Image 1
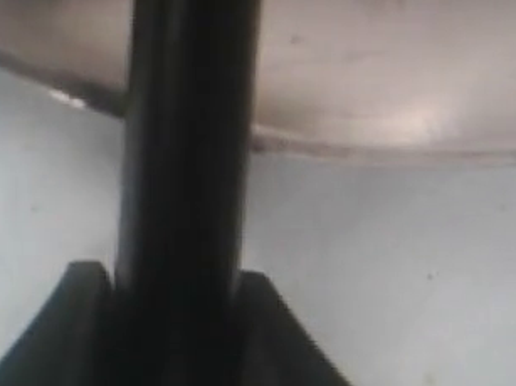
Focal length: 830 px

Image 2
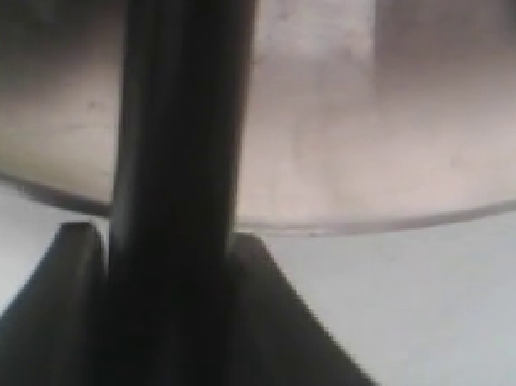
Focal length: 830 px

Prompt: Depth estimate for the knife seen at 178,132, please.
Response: 9.8cm or so.

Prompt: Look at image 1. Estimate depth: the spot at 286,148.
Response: 12.3cm, roughly.

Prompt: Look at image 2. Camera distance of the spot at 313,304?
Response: Close to 17.0cm.

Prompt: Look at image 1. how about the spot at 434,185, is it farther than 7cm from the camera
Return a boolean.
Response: True

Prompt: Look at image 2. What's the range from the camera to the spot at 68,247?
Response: Around 11.5cm.

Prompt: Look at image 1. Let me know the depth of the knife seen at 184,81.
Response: Close to 9.4cm.

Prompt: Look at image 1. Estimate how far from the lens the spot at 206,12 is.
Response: The depth is 9.2cm.

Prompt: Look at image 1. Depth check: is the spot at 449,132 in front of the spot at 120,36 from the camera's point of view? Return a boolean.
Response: False

